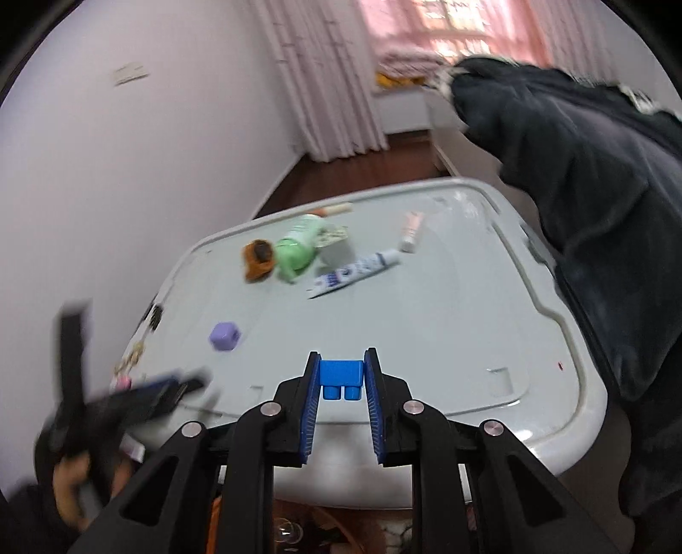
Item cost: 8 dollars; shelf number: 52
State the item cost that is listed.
8 dollars
Which is the closer of the two, the blue brick at (x=342, y=378) or point (x=227, y=433)? Reply in plain English.
Comparing the blue brick at (x=342, y=378) and point (x=227, y=433), the smaller distance from the camera belongs to point (x=227, y=433).
the depth at point (x=249, y=218), in cm? Reply in plain English.
The depth at point (x=249, y=218) is 120.3 cm.
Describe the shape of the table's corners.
The table's corners are rounded.
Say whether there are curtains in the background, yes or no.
Yes, there are curtains.
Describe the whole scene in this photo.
A pale, rounded-corner table stands in a room with a light wall, pink curtains and a dark reddish floor, with several small items on it, including a tube, a green bottle and a purple block. Black gripper jaws hold a small blue brick in the foreground, and another dark gripper appears blurred at the left. Dark fabric is draped over something on the right.
